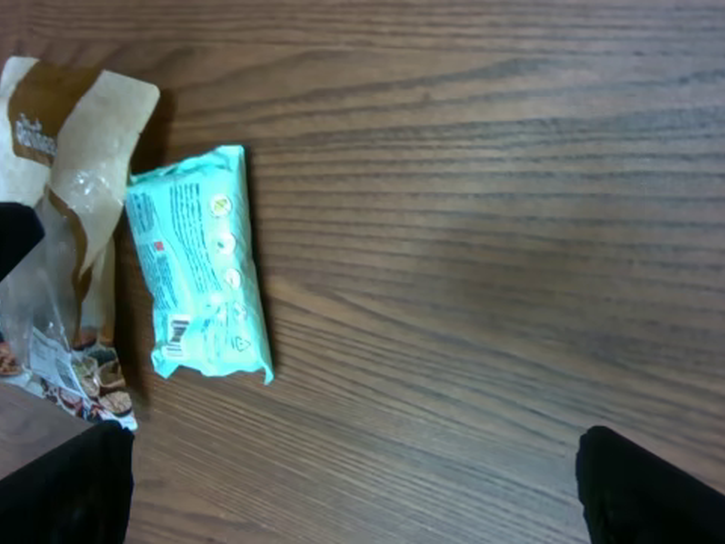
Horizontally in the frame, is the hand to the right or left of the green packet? right
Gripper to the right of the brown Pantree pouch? yes
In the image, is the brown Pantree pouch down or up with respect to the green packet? up
